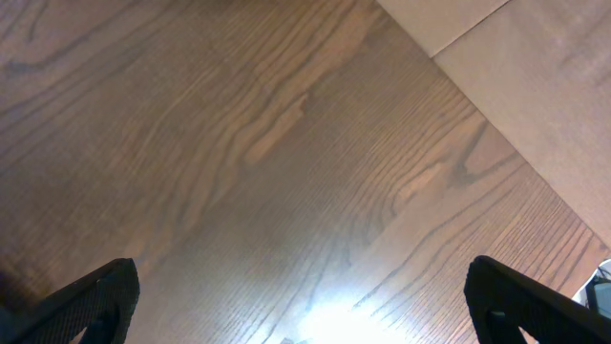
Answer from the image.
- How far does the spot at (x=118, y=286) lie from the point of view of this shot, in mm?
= 88
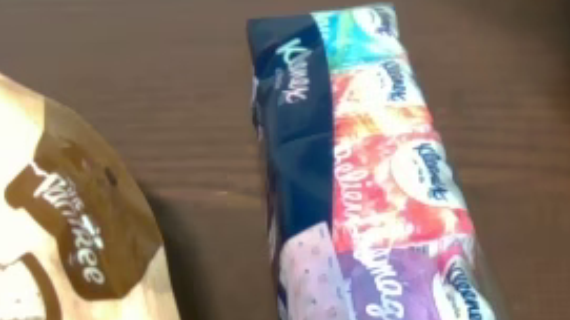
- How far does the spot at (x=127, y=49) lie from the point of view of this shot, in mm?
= 450
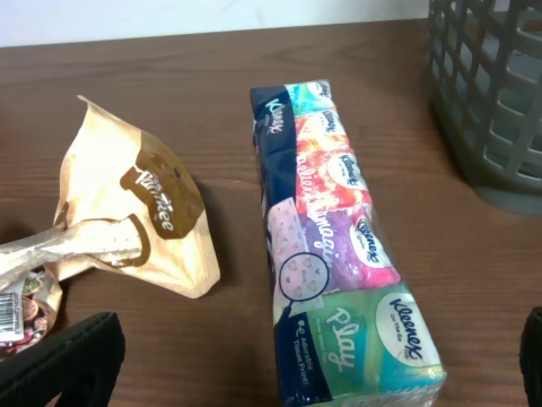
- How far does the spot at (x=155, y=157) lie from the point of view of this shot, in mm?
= 252
